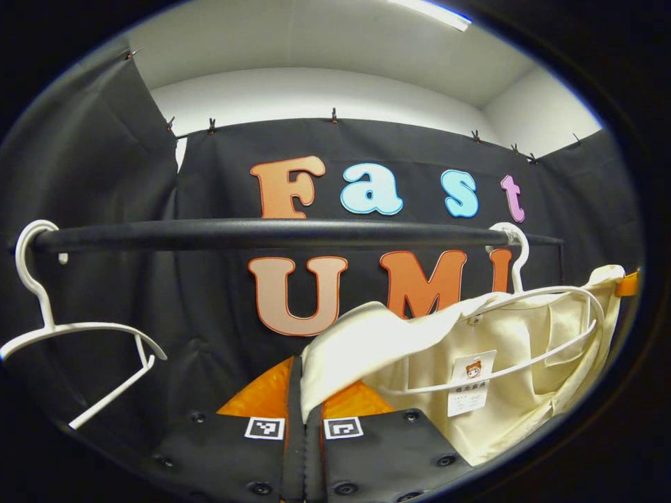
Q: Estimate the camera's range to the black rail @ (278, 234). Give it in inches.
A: Approximately 5.0in.
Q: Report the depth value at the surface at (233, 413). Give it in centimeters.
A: Approximately 6.5cm.
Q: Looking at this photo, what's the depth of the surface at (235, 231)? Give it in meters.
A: Approximately 0.117m.
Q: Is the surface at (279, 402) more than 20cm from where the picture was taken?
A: No.
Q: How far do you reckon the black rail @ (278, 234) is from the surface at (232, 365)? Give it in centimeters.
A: Approximately 89.3cm.
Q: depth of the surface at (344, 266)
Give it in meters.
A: Approximately 0.794m.
